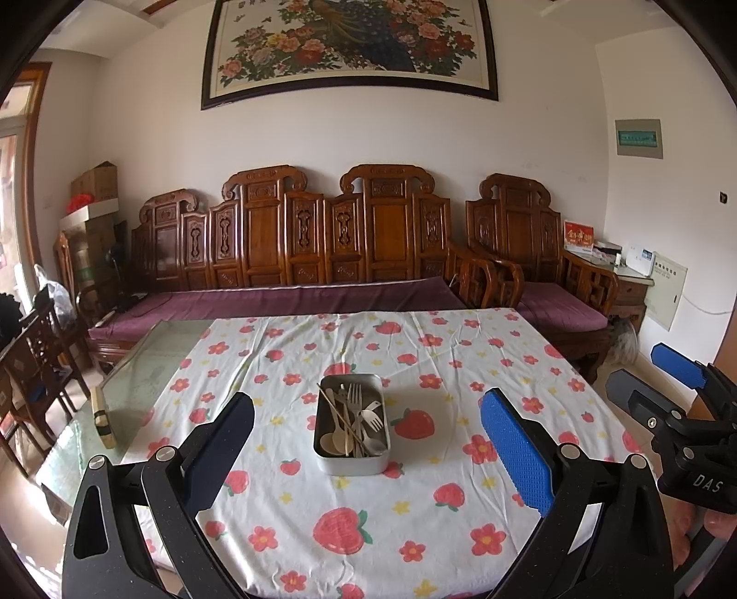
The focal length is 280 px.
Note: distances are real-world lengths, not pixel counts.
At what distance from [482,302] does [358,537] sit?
96.6 centimetres

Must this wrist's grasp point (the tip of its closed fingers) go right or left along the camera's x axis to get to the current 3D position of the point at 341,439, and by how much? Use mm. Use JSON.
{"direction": "left", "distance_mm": 47}

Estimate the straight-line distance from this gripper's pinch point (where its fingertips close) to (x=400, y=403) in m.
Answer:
0.463

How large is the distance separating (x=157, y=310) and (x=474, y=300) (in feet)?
5.308

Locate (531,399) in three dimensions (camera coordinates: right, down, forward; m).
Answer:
(0.368, 0.194, 0.542)

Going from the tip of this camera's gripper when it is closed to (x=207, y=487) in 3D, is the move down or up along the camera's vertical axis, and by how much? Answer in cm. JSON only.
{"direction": "down", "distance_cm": 2.0}

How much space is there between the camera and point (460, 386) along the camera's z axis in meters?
0.605

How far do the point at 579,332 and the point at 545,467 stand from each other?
1.333 metres

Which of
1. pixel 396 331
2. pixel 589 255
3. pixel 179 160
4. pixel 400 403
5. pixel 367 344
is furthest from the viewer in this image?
pixel 589 255

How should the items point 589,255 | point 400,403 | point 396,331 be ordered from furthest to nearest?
point 589,255 > point 396,331 > point 400,403

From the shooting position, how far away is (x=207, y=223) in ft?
4.732

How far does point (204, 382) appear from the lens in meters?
0.605

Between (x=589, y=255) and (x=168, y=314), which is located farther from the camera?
(x=589, y=255)

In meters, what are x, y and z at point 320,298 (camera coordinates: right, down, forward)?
(-0.225, -0.072, 1.330)

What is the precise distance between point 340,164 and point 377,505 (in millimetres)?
1546

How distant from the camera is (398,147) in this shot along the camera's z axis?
138.2 centimetres

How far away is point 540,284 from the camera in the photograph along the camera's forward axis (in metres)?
1.467

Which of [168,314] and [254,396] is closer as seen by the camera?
[254,396]

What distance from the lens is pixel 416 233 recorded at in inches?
58.82

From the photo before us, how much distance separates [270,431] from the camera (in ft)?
1.596

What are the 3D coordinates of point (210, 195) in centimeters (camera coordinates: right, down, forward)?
(-95.7, -71.7, 142.4)

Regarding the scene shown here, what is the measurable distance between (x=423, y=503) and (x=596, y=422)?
0.433m

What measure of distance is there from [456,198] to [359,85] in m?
0.877

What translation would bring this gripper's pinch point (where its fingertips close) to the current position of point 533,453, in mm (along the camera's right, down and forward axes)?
(52, 9, -61)

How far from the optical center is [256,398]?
22.35 inches

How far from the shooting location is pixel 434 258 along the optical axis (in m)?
1.528

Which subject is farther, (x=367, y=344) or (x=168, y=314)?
(x=168, y=314)
